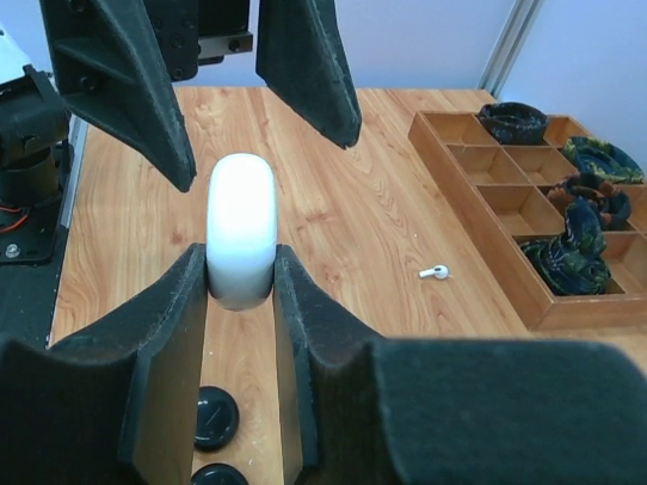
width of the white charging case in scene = 20 millimetres
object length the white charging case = 46 millimetres
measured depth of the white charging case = 129 millimetres
